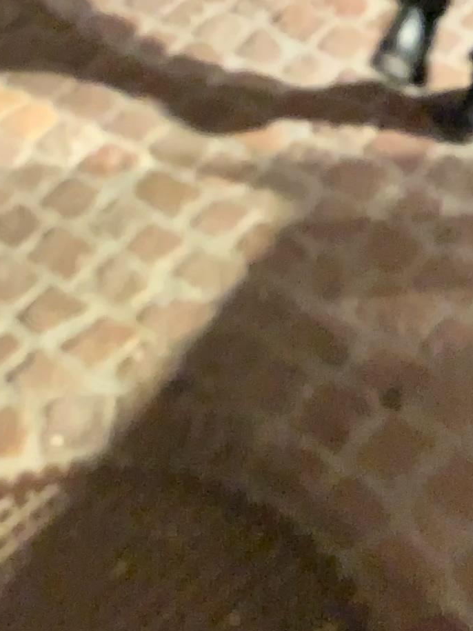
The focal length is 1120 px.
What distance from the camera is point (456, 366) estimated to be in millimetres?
1647

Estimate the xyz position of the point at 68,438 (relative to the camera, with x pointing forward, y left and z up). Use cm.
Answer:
(155, 23, -17)

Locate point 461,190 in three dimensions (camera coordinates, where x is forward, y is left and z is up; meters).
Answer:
(1.91, -0.38, 0.21)

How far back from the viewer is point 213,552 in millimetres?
1427

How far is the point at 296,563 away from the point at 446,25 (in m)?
1.06

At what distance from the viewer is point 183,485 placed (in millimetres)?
1496

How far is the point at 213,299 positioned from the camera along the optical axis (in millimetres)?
1726

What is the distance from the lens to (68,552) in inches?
56.1

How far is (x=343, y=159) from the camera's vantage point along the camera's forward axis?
6.43 ft

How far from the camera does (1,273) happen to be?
1759mm

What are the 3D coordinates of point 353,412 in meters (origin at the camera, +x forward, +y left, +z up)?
(1.58, -0.16, -0.14)

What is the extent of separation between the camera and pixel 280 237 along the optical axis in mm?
1822

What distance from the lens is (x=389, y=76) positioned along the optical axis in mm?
1887
